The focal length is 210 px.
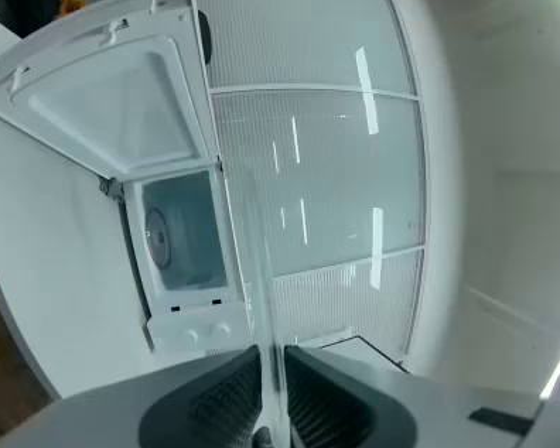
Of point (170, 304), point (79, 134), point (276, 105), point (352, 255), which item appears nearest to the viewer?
point (79, 134)

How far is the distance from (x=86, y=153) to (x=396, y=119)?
1597 mm

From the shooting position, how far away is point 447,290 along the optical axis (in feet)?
5.336

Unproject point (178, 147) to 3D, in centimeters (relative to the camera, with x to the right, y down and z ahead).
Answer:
(-17.5, -13.7, 34.4)

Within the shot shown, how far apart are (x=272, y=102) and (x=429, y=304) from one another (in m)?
1.979

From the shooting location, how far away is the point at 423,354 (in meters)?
1.701

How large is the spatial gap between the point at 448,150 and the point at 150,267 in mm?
2007

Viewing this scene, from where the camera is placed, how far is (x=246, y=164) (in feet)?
3.677

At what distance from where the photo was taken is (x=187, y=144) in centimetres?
34.0

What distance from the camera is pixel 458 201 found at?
1.506m

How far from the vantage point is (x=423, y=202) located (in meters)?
1.416

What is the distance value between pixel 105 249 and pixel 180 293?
19.4 cm

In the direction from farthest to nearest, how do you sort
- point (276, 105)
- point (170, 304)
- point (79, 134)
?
point (276, 105), point (170, 304), point (79, 134)

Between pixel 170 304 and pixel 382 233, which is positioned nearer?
pixel 170 304

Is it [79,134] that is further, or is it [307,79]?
[307,79]

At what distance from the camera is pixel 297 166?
3.876ft

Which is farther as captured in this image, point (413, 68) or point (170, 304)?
point (413, 68)

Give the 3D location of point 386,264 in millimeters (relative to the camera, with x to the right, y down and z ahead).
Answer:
(757, 279, 1411)

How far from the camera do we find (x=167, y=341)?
406mm

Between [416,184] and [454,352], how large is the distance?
2057 millimetres

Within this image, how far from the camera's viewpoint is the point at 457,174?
1.463m

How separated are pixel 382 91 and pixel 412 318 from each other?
1756 mm

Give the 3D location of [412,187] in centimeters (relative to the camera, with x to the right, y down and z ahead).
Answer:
(92.2, -27.0, 137.5)
